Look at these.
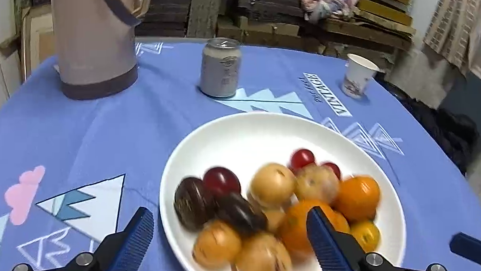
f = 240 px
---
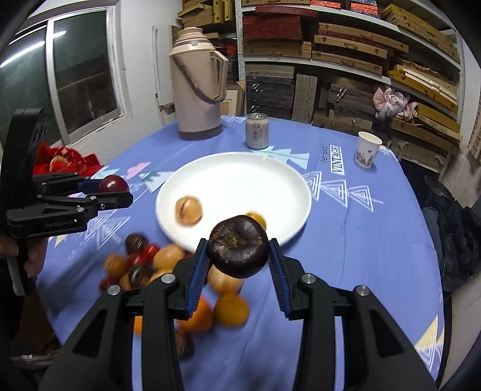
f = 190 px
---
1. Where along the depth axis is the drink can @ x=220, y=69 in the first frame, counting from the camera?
I'd estimate 371 mm.
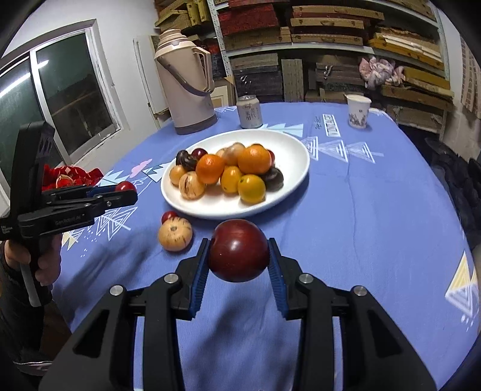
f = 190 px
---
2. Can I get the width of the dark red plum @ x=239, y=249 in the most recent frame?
36 mm
